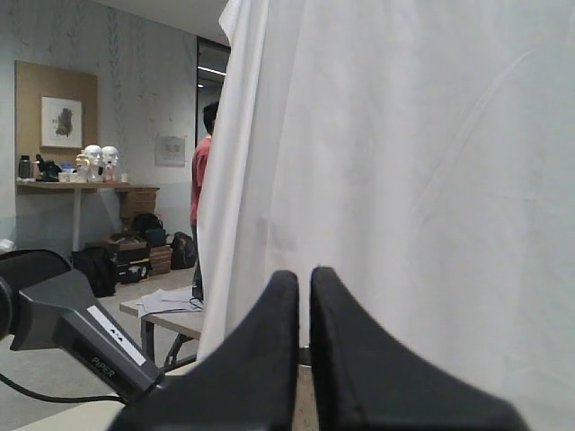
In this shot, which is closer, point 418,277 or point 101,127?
point 418,277

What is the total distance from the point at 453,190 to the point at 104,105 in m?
4.481

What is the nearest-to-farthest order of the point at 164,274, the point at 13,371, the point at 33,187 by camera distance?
the point at 13,371 → the point at 33,187 → the point at 164,274

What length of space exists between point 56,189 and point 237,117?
3.980m

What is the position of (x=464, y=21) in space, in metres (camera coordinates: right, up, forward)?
(0.301, 0.298, 0.755)

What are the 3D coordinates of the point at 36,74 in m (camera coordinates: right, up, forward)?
(-2.314, 1.140, 4.134)

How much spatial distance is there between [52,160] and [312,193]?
13.350ft

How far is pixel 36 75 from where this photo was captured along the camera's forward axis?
162.76 inches

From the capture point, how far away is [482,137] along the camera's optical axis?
731 mm

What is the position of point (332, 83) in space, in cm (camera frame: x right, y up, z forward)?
(9.3, 22.8, 89.1)

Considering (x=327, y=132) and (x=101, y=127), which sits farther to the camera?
(x=101, y=127)

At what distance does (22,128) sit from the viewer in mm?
4090

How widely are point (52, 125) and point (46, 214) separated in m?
0.854

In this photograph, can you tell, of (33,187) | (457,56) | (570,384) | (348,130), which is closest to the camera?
(570,384)

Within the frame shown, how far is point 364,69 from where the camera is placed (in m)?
0.857

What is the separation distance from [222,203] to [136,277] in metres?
3.881

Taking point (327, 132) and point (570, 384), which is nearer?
point (570, 384)

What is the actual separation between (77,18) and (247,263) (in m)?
4.265

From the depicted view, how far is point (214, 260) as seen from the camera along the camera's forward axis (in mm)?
1036

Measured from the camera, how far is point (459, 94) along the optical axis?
75.5 centimetres

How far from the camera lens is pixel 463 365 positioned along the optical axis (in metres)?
0.759

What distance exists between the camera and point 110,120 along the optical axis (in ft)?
15.200

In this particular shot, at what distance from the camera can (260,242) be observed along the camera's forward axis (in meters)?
1.026
